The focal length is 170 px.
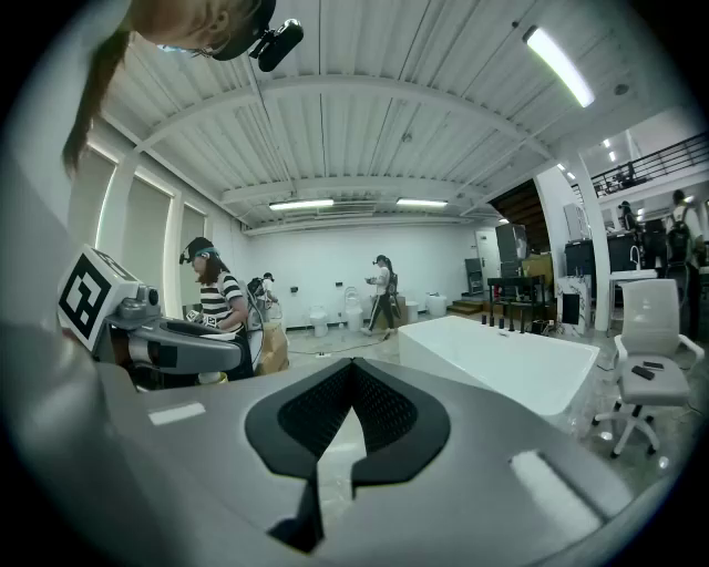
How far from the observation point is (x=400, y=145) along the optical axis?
1948mm

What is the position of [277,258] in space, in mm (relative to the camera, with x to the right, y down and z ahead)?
(-1930, -485, 3972)

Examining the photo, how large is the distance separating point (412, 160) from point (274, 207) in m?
2.50

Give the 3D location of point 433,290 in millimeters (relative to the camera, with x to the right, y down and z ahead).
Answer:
(2204, 358, 4378)

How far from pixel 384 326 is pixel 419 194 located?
295.1 centimetres

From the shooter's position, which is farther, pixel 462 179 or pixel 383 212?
pixel 383 212

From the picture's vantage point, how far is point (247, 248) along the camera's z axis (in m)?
3.73

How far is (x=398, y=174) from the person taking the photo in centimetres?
266.7

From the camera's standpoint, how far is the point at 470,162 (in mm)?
2192

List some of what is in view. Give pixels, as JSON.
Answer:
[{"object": "bathtub", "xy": [504, 360]}]

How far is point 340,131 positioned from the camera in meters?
1.65

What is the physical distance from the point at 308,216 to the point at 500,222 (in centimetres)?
635.2

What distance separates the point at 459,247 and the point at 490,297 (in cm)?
222.0

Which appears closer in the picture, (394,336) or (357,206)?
(394,336)

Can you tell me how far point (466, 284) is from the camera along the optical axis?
4.51 m

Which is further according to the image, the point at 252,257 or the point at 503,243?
the point at 252,257

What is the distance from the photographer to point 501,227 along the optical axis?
3.00 meters

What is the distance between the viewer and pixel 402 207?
414.7cm
